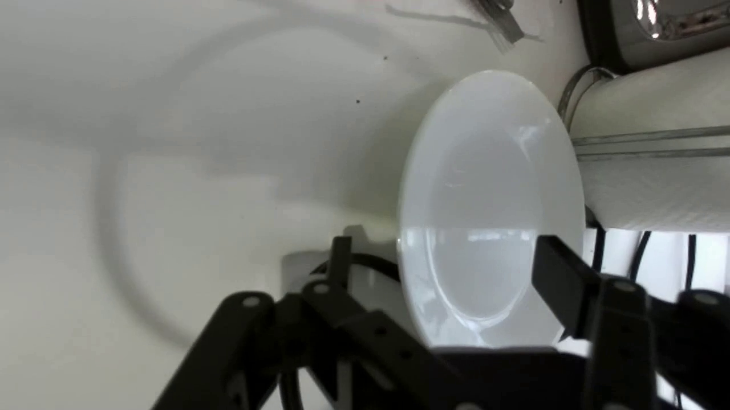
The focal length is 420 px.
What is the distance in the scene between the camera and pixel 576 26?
294 mm

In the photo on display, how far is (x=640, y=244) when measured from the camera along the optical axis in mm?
394

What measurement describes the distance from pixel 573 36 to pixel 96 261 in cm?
31.1

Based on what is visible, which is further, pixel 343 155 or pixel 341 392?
pixel 343 155

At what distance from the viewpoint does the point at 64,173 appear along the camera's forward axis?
0.118m

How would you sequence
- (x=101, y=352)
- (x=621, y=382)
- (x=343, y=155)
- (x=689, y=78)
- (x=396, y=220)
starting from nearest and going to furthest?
1. (x=621, y=382)
2. (x=101, y=352)
3. (x=343, y=155)
4. (x=396, y=220)
5. (x=689, y=78)

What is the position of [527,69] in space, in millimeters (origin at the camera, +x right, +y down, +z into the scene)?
(99, -85, 259)

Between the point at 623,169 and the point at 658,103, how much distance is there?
0.042 m

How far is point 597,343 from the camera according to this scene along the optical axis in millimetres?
89

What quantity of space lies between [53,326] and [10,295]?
0.014 metres

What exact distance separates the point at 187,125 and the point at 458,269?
0.150 metres

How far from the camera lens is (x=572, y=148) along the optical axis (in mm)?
253

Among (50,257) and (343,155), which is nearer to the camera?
(50,257)

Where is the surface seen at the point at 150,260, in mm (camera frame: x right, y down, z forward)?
(-69, 17, 133)

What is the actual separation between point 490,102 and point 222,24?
0.139 meters

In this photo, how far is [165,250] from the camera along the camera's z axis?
0.444 ft

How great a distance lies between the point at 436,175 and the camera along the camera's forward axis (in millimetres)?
208

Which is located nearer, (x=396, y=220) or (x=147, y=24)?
(x=147, y=24)

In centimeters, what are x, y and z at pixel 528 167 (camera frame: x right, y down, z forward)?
(9.7, -2.4, 25.0)

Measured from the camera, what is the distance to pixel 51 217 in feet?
0.383

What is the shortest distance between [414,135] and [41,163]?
0.144 metres

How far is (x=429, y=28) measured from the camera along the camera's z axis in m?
0.204

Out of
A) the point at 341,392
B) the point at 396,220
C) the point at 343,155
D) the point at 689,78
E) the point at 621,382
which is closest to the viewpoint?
the point at 621,382
